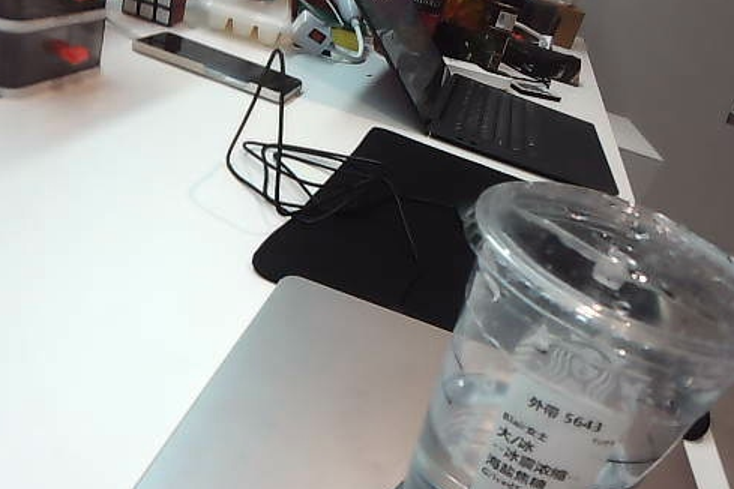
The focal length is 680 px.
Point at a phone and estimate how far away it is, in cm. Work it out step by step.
Position in the image: (168, 47)
Opposite edges: (141, 37), (297, 94)
Apparent span = √((297 - 141)² + (94 - 37)²) = 166 px
Actual span ≈ 16.8 cm
Distance = focal length · actual span / apparent span = 680 · 16.8 / 166 = 68.8 cm
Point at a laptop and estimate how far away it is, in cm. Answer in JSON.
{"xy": [472, 114], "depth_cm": 81.9}
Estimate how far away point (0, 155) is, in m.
0.43
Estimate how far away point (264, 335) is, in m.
0.32
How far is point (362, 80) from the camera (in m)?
0.86
